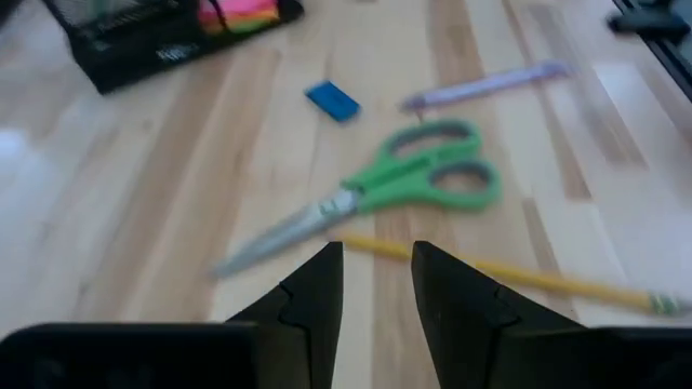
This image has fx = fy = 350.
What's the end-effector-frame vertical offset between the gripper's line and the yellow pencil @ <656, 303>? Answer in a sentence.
Shift 5.4cm down to line up.

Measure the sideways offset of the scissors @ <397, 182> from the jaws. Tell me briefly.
For the scissors @ <397, 182>: 2.0cm right.

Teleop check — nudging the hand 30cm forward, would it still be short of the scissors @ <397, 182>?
no

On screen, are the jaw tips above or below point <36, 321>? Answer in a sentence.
The jaw tips appear above point <36, 321> in the image.

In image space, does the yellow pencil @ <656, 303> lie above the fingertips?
No.

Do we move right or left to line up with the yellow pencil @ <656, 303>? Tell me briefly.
Right, no doubt.

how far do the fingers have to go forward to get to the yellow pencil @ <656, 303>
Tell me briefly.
Approximately 5.1cm.

